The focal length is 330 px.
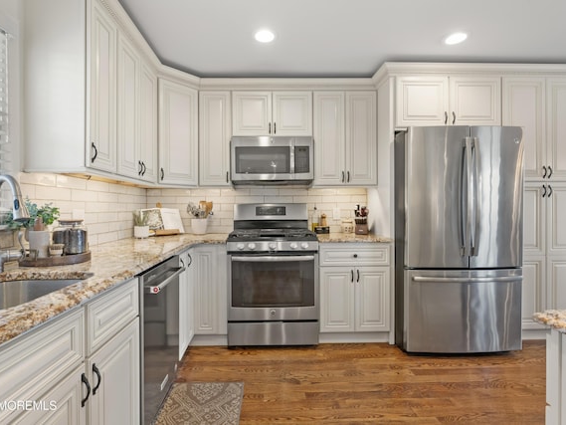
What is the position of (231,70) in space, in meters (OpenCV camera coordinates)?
(-0.49, -1.34, 3.09)

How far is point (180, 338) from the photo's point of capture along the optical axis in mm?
2424

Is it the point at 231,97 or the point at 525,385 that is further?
the point at 231,97

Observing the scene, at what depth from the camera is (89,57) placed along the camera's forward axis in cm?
170

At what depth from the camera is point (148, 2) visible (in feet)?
6.82

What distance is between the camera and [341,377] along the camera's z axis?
2387 mm

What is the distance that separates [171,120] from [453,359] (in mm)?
3175

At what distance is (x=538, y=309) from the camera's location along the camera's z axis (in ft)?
9.97

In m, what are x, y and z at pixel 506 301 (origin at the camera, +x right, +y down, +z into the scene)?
(1.82, 0.72, 2.73)

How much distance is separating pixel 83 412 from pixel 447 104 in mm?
3304

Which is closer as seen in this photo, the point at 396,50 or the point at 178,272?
the point at 178,272

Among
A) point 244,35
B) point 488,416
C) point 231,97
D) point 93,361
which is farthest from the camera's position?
point 231,97

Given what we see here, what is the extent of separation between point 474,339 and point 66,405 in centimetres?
284

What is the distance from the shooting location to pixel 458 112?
9.86 ft

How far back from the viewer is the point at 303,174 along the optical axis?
3.16 metres

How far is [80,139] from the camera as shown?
170cm

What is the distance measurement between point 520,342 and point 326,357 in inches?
63.0

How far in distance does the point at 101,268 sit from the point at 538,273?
11.5ft

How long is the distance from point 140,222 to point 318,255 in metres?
1.60

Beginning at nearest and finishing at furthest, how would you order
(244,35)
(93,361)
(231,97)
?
1. (93,361)
2. (244,35)
3. (231,97)

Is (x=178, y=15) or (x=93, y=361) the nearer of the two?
(x=93, y=361)

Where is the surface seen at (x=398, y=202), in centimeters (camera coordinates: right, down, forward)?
(99, -9, 287)

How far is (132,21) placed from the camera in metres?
2.27
